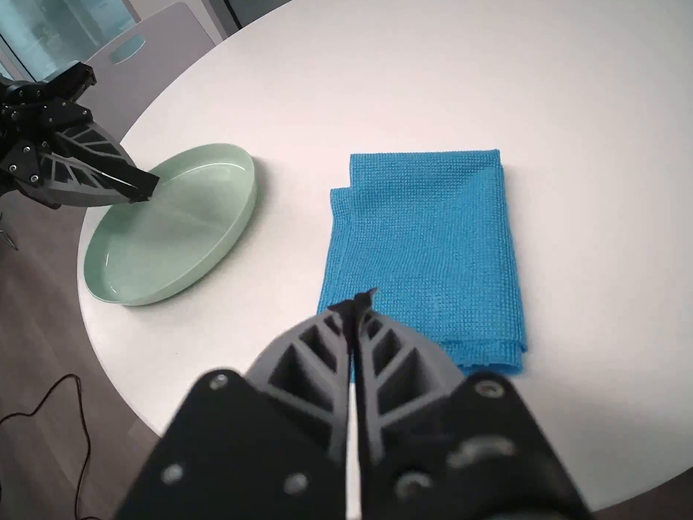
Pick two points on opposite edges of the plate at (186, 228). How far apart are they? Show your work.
Real span ≈ 19.0 cm
Opposite edges: (96, 297), (250, 156)
Apparent span = √((250 - 96)² + (297 - 156)²) = 209 px
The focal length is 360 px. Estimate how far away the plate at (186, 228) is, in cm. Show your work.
Distance from the camera = focal length · real span / apparent span = 360 · 19.0 / 209 = 32.7 cm
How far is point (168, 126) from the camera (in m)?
0.495
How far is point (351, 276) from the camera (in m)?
0.229
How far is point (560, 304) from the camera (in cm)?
18.3
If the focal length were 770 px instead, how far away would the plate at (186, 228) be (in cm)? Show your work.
Distance from the camera = focal length · real span / apparent span = 770 · 19.0 / 209 = 70.0 cm
